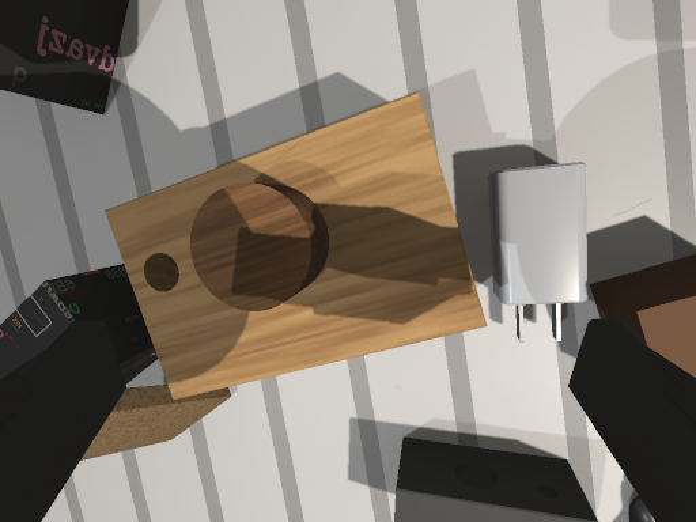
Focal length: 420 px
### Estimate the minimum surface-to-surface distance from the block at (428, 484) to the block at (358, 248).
5.7 centimetres

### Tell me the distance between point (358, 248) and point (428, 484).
9.6 centimetres

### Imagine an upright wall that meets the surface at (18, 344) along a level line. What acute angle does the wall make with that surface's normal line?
0°

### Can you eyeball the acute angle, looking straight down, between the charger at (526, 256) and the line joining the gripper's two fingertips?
85°

